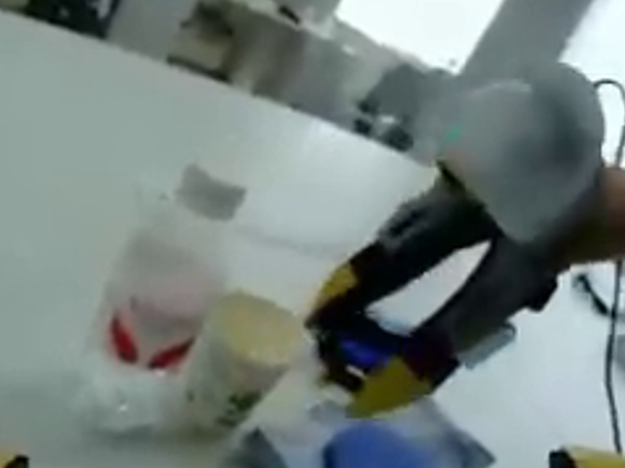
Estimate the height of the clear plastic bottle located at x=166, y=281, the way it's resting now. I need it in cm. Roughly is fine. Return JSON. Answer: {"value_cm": 16}
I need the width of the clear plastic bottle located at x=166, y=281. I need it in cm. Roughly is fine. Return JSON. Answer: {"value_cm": 5}
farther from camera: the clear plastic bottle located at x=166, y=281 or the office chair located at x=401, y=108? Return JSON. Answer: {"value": "office chair"}
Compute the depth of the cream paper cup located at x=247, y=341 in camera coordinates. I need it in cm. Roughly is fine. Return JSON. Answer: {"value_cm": 33}
